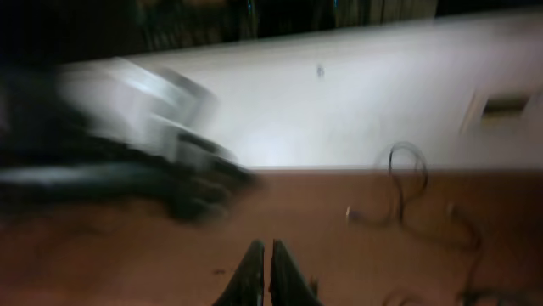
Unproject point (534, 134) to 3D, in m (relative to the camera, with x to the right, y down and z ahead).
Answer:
(0.649, -0.043, 0.669)

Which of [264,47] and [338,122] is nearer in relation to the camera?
[264,47]

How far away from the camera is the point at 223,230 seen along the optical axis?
761 mm

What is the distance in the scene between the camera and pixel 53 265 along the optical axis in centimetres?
76.5

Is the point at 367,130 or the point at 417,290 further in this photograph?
the point at 367,130

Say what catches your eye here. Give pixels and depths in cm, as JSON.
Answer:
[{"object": "white wall", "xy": [339, 111], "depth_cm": 70.3}]

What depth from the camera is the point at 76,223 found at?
86.2 centimetres

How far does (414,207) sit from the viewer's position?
0.718 m

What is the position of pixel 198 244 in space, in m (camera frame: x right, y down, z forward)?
(-0.189, 0.248, 0.742)

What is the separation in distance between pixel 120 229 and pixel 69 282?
0.172 metres

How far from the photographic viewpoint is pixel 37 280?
29.17 inches

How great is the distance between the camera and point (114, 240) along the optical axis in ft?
2.603

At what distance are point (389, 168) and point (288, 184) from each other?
1.009ft

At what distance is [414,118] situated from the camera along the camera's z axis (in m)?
0.685

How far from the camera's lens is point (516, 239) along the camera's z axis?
62.2 cm

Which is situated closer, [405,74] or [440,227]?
[405,74]

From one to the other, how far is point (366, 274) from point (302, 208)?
0.231 metres

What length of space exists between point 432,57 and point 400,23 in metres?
0.131
